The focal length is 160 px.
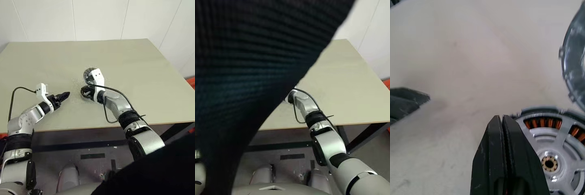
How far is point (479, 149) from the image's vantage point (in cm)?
7.4

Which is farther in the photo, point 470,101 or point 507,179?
point 470,101

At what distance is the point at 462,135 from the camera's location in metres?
0.168

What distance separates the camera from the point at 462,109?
0.620ft

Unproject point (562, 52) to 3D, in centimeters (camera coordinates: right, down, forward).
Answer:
(5.4, -3.2, 11.5)

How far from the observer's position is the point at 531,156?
0.068 metres

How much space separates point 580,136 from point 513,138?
0.236 feet

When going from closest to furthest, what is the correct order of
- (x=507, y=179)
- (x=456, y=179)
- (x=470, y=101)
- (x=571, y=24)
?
(x=507, y=179) → (x=571, y=24) → (x=456, y=179) → (x=470, y=101)

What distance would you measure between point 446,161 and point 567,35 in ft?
0.477

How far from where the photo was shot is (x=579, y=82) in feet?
0.378

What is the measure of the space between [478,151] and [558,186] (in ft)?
0.214

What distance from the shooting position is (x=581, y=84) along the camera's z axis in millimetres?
115

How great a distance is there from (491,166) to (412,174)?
4.80 inches

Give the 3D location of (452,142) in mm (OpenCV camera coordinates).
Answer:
(-36, 46, 164)

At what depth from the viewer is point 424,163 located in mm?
154

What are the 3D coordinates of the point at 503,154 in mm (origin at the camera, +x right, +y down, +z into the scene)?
(7, 24, 68)

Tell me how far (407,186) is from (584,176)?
14.5cm

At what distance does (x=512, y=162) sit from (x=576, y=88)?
0.084 m

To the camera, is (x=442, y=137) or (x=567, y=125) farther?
(x=442, y=137)

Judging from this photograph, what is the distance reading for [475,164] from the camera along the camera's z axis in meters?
0.067

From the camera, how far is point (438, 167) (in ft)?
0.491

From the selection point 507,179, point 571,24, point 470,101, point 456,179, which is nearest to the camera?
point 507,179

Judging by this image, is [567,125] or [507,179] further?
[567,125]
